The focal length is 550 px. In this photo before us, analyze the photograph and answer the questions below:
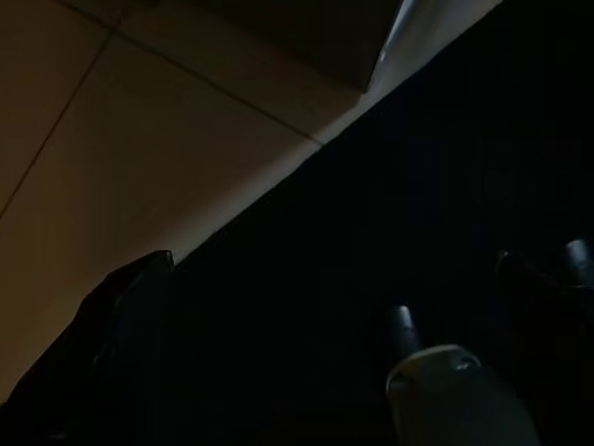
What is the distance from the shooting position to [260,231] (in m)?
0.63

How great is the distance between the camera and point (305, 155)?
2.053ft

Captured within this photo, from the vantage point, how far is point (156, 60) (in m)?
0.64

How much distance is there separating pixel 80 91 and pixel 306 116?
274 mm

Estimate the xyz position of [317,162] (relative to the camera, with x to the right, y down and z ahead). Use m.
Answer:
(0.025, -0.071, 0.634)

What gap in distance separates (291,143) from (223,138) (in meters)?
0.08

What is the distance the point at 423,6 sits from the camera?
2.180 ft

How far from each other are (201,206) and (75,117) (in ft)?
0.62

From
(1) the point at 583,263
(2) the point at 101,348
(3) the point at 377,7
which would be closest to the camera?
(2) the point at 101,348

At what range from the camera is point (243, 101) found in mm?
629

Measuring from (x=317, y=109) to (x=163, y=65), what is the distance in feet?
0.63

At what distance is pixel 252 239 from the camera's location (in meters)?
0.63

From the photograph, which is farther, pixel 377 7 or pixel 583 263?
pixel 583 263

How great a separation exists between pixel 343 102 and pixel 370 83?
0.05m

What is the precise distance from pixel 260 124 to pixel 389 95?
0.524 ft

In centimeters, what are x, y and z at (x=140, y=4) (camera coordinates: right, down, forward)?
(-18.7, -26.2, 63.8)

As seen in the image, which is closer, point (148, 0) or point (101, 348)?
point (101, 348)

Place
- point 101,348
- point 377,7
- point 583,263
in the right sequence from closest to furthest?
point 101,348 → point 377,7 → point 583,263

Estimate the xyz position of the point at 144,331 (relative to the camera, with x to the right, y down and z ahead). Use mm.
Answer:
(-25, 18, 89)

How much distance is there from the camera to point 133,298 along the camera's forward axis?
8.7 cm

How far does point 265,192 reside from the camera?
626mm

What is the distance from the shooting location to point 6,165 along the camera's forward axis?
642 millimetres
